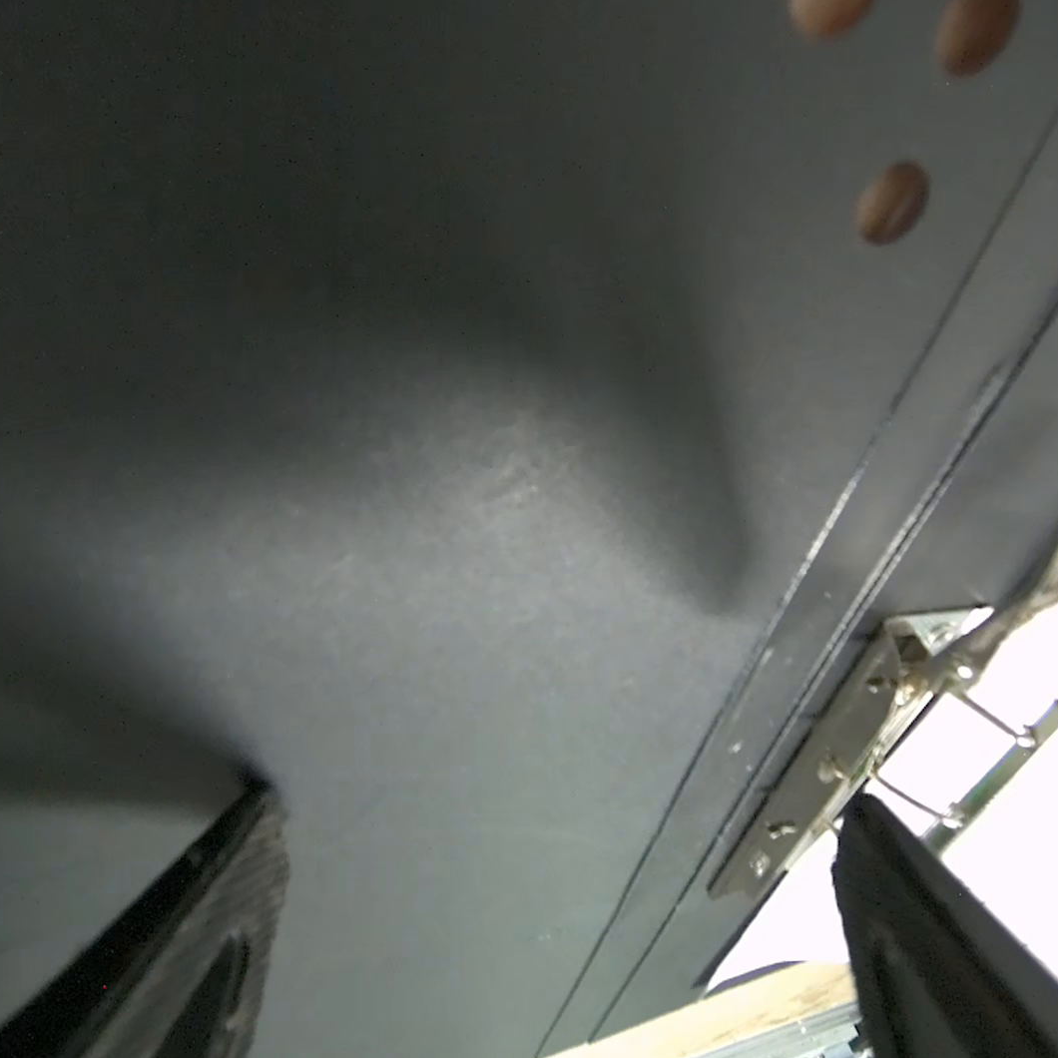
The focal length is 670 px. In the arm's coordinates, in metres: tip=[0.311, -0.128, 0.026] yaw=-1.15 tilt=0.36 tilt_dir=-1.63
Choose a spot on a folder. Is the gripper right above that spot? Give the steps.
Folder: at (378, 391)
Going straight down, the gripper lands at: (548, 738)
Offset right in the picture ~ -0.015 m
Offset up in the picture ~ 0.064 m
Picture right, in the arm's axes = (cos(yaw), sin(yaw)) = (cos(-1.15), sin(-1.15)) = (0.408, -0.913)
Picture up, in the arm's axes = (-sin(yaw), cos(yaw)) = (0.913, 0.408)
Move = offset right * picture right + offset up * picture up = -0.015 * (0.408, -0.913) + 0.064 * (0.913, 0.408) = (0.052, 0.040) m
New position = tip + move = (0.311, -0.128) + (0.052, 0.040) = (0.363, -0.088) m
Distance to move = sqrt(0.052**2 + 0.040**2) = 0.066 m
Lined up (within 0.02 m)? 0.066 >= 0.02, so no
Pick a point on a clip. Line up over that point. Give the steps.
Clip: at (875, 721)
Going straight down, the gripper lands at: (548, 738)
Offset right in the picture ~ 0.065 m
Offset up in the picture ~ -0.020 m, after correcting for the viewing angle (in raw pixels, the point is above the landing spot)
Picture right, in the arm's axes = (cos(yaw), sin(yaw)) = (cos(-1.15), sin(-1.15)) = (0.408, -0.913)
Picture up, in the arm's axes = (-sin(yaw), cos(yaw)) = (0.913, 0.408)
Move = offset right * picture right + offset up * picture up = 0.065 * (0.408, -0.913) + (-0.020) * (0.913, 0.408) = (0.008, -0.068) m
New position = tip + move = (0.311, -0.128) + (0.008, -0.068) = (0.319, -0.196) m
Distance to move = sqrt(0.008**2 + (-0.068)**2) = 0.068 m
Lined up before the move (within 0.02 m)? 0.068 >= 0.02, so no
